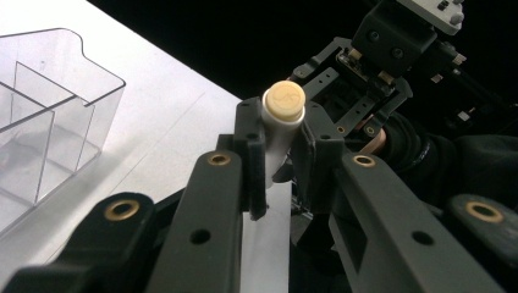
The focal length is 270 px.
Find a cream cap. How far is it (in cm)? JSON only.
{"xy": [285, 97], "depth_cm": 9.4}
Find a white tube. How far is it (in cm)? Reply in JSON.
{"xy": [282, 112], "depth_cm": 9.2}
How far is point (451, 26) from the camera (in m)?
0.16
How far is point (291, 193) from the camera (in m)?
0.41
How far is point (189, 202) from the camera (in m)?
0.07
